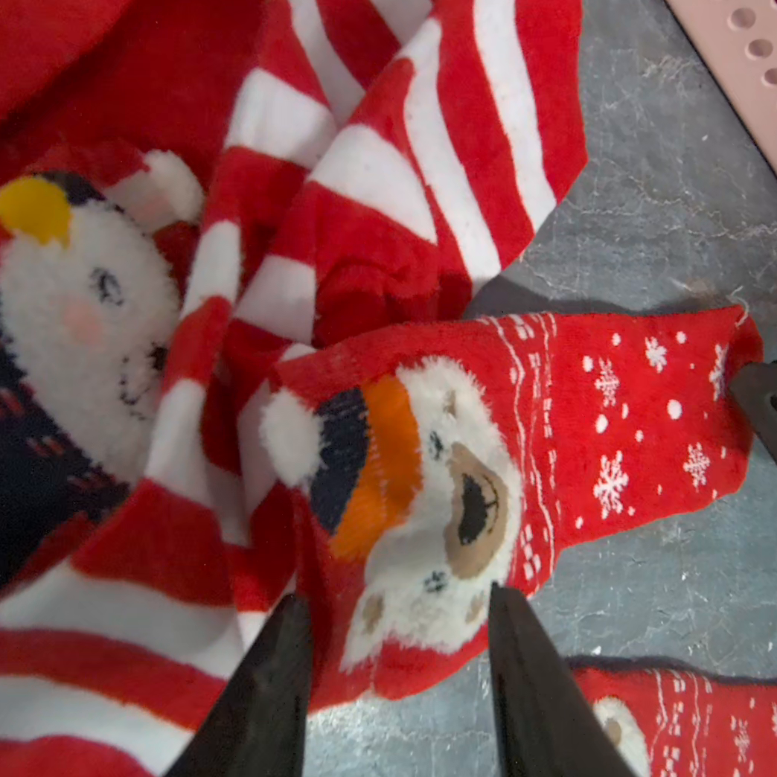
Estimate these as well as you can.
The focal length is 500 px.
**Question:** lateral offset of the soft red snowflake sock @ 713,740 from the gripper fingers, in centimeters? Just the number. Use signs: + is right.
**Answer:** +14.0

**Question:** how far till the fingertips are even with the soft red snowflake sock @ 713,740
(Unit: centimeters) Just the number.
**Answer:** 6.0

**Question:** Which direction, up or down in its own view, must the hand go to point right at the soft red snowflake sock @ 713,740?
**Answer:** down

